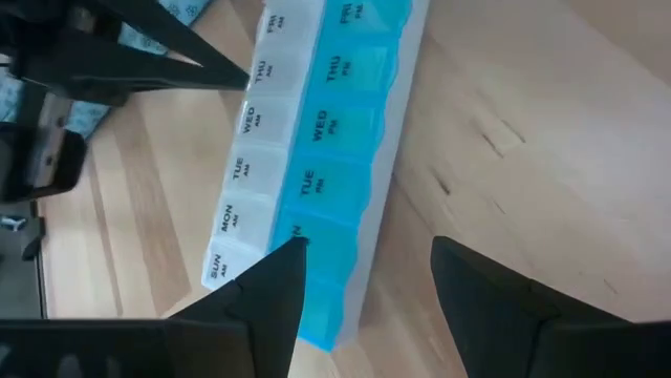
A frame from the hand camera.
The z-distance from the camera to the spot at pixel (x=40, y=309) is 14.1 in.
The distance between the camera and the spot at pixel (x=411, y=350) comes out to 5.8 in.
The camera is separated from the spot at pixel (x=323, y=183) by 5.8 in.
From the lens, the spot at pixel (x=286, y=212) is about 6.1 in away.
The range from the camera to the spot at pixel (x=66, y=61) is 5.5 in.
The spot at pixel (x=315, y=41) appears at a camera distance of 6.3 in.
